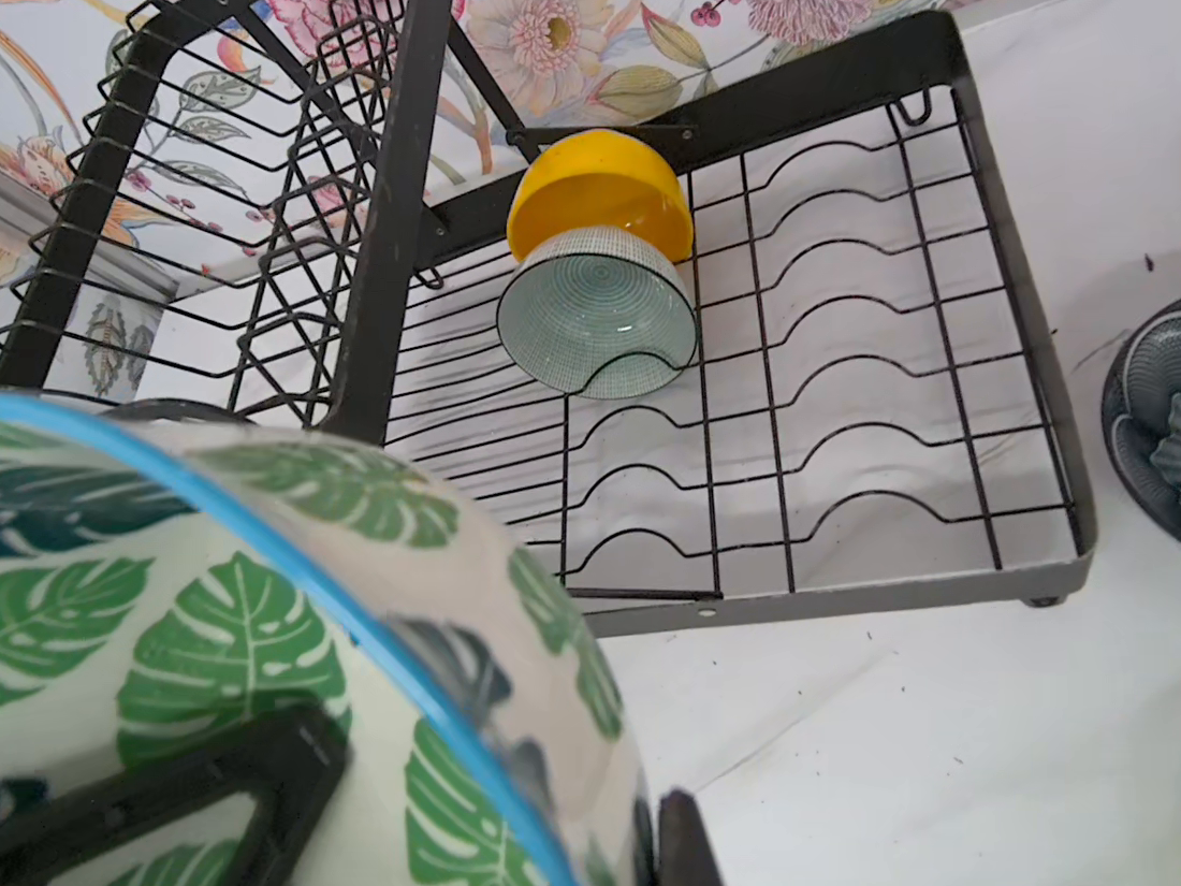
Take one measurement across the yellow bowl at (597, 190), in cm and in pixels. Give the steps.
Actual size ≈ 9.3 cm
Opposite edges: (515, 195), (683, 195)
Apparent size = 683 - 515 = 168 px
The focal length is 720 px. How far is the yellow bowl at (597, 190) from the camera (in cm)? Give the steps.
Depth = focal length * actual size / apparent size = 720 * 9.3 / 168 = 39.9 cm
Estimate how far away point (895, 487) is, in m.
0.35
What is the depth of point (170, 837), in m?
0.13
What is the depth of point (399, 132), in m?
0.23
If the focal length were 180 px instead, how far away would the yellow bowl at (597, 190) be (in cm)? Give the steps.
Depth = focal length * actual size / apparent size = 180 * 9.3 / 168 = 10.0 cm
